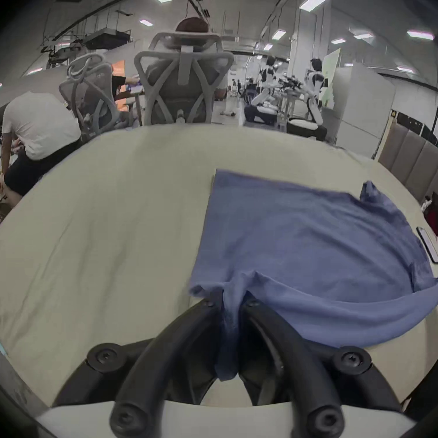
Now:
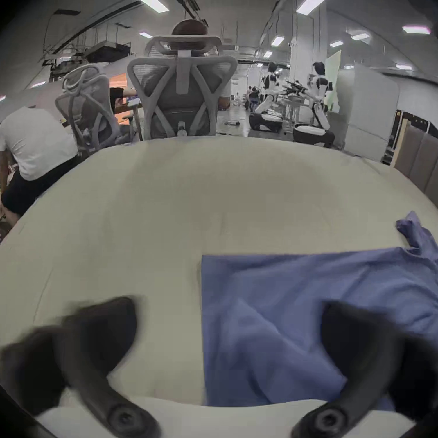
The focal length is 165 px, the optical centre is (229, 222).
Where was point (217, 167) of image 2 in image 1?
[211, 149]
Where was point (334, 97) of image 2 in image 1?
[329, 94]
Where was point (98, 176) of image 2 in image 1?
[105, 154]
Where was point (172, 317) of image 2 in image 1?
[173, 243]
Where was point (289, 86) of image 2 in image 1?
[285, 81]
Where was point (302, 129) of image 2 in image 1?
[295, 123]
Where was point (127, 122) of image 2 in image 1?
[126, 109]
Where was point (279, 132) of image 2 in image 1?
[273, 125]
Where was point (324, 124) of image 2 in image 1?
[317, 119]
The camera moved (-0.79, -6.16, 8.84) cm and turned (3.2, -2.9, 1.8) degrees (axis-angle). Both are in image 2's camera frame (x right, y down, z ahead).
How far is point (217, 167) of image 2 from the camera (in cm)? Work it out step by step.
Same point in image 1: (211, 149)
Lens distortion: too large to triangulate
Estimated depth ≈ 47.3 cm
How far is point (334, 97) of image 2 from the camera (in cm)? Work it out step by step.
Same point in image 1: (329, 94)
Lens distortion: too large to triangulate
Estimated depth ≈ 213.2 cm
